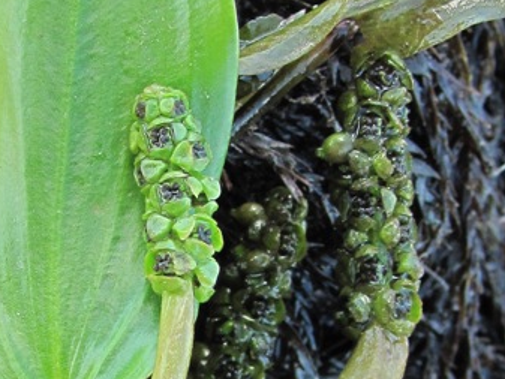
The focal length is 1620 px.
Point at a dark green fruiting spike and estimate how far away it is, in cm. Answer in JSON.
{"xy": [375, 199], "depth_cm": 19.3}
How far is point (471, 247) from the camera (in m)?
0.235
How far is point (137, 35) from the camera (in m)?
0.174
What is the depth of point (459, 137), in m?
0.230
